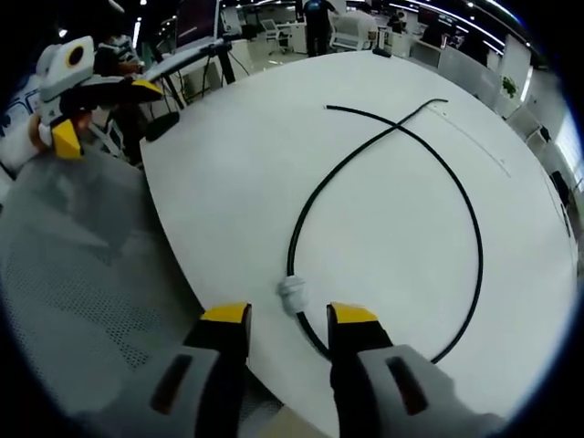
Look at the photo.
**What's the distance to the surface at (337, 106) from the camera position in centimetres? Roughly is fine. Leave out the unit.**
30

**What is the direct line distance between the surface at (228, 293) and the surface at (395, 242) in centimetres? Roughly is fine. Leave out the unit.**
17

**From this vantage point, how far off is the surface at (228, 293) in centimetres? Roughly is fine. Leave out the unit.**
17

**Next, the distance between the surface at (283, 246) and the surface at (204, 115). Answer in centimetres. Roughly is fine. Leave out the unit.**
36

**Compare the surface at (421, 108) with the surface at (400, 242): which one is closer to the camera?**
surface at (400, 242)

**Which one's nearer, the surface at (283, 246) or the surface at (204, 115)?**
surface at (283, 246)

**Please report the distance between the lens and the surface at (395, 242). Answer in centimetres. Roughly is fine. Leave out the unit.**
18

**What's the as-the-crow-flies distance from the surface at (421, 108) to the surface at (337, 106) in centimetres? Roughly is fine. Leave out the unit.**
21

